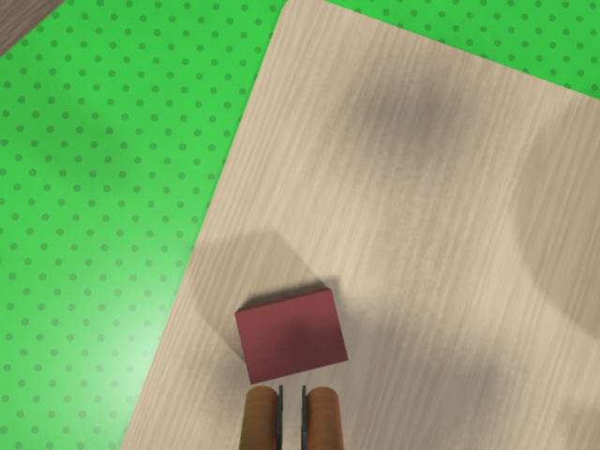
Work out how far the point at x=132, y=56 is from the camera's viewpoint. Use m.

0.23 m

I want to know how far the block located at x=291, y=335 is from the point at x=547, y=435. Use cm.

12 cm

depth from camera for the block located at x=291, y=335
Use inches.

8 in

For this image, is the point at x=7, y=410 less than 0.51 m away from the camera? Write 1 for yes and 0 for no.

1

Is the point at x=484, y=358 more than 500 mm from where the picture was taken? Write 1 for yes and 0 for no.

0

